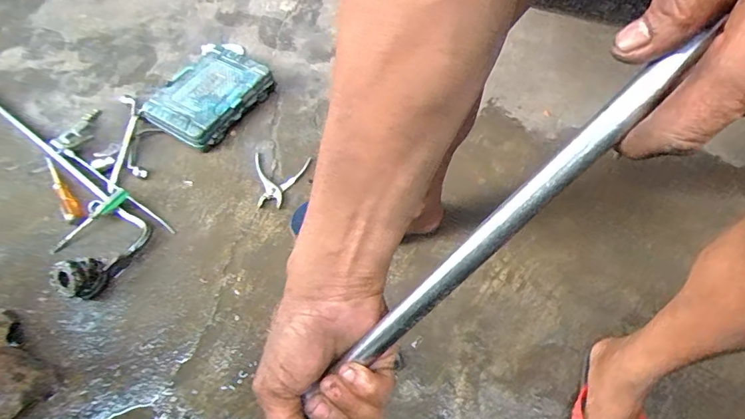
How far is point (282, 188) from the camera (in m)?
0.942
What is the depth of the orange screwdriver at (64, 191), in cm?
94.6
